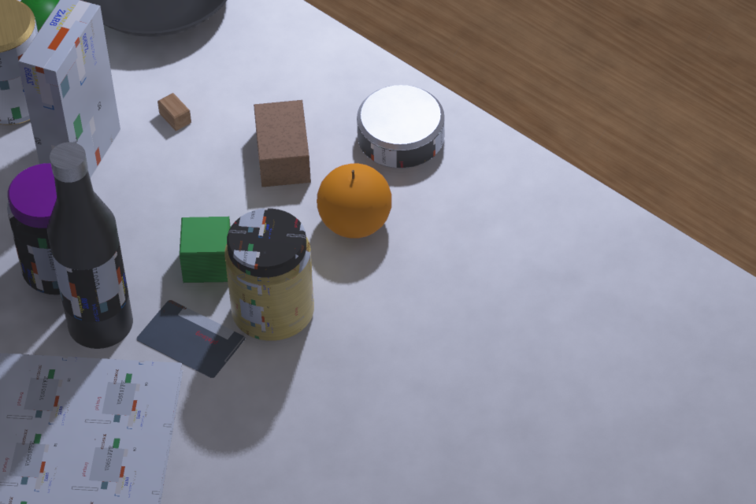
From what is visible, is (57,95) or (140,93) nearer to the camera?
(57,95)

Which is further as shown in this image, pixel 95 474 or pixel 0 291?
pixel 0 291

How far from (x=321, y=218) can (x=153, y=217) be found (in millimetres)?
166

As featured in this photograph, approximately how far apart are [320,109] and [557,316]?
1.123ft

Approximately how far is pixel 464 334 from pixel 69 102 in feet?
1.38

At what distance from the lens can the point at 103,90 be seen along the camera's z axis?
207.9cm

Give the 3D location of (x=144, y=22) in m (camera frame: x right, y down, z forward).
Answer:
(-0.239, -0.235, 2.235)

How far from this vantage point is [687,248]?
2040 mm

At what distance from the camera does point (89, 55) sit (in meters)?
2.02

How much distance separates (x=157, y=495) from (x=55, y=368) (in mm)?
168

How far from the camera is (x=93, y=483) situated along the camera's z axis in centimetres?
187.5

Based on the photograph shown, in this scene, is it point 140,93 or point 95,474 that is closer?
point 95,474

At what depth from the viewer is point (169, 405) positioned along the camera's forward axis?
1924 mm

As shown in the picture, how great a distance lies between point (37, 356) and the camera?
1.96 metres

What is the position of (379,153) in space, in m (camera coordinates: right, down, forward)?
(0.001, -0.094, 2.096)

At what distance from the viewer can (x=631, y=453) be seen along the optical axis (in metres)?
1.90

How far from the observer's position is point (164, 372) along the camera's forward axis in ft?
6.39
